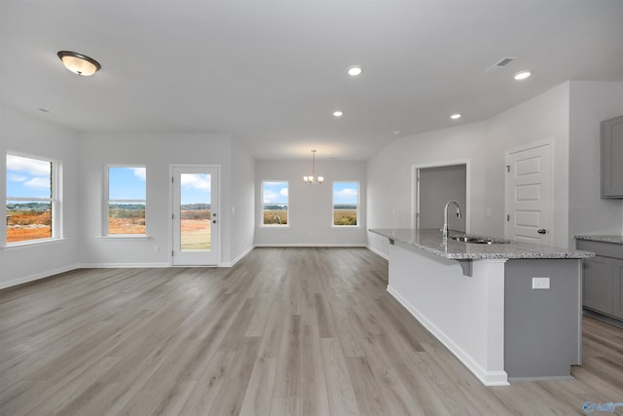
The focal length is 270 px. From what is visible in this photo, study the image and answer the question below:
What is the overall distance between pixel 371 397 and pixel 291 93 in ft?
11.1

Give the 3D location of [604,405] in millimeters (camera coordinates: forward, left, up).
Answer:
(1681, -1828, -1231)

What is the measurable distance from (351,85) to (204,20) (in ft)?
5.86

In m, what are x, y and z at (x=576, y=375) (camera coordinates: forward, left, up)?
(2.07, -2.04, -1.29)

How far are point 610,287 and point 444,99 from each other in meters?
2.93

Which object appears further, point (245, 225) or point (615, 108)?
point (245, 225)

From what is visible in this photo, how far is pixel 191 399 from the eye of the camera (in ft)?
5.94

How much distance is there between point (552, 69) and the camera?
302 cm

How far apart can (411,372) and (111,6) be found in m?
3.64

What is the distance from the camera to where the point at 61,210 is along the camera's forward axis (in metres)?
5.21

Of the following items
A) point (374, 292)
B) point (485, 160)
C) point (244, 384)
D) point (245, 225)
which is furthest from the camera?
point (245, 225)

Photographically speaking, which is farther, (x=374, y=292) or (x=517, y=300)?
(x=374, y=292)

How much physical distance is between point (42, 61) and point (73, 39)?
778 millimetres

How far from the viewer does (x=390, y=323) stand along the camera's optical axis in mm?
2980

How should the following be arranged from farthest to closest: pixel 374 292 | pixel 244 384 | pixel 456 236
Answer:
pixel 374 292 → pixel 456 236 → pixel 244 384

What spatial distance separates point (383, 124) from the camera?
16.2 feet

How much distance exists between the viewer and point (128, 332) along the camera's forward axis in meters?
2.77

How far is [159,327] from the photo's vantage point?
288 centimetres

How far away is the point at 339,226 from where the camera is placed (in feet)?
28.7

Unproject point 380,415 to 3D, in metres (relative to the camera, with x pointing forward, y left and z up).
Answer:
(1.67, -0.42, -1.28)

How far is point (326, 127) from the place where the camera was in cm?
508

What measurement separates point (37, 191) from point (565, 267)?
292 inches

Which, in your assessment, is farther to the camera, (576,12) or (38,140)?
(38,140)
